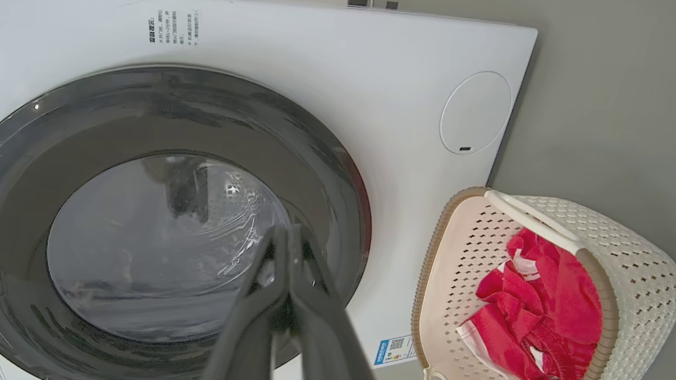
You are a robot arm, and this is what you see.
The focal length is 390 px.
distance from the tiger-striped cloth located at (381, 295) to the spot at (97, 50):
Not in frame.
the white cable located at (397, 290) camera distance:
Not in view.
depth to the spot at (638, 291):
332 mm.
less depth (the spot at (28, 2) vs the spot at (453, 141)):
The spot at (28, 2).
